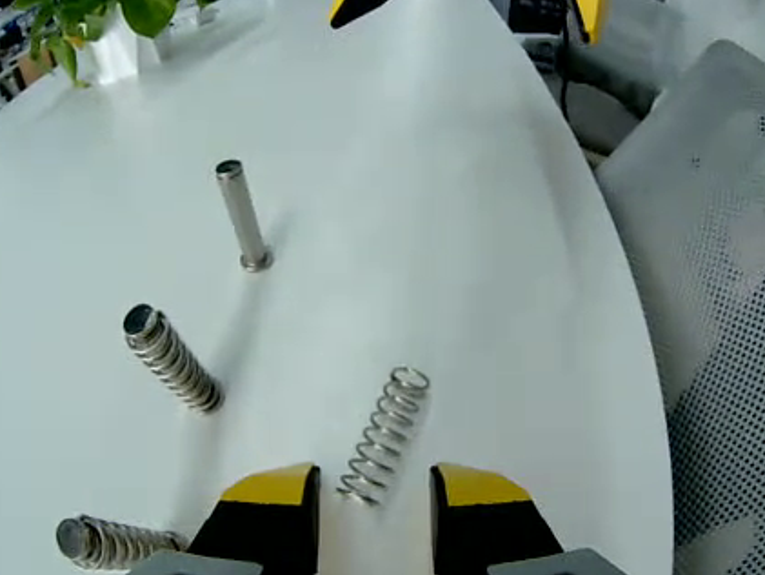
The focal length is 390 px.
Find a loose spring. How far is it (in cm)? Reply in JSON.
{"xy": [386, 435], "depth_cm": 13.5}
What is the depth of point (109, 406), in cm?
13.9
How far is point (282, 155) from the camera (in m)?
0.246
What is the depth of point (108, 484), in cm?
11.8
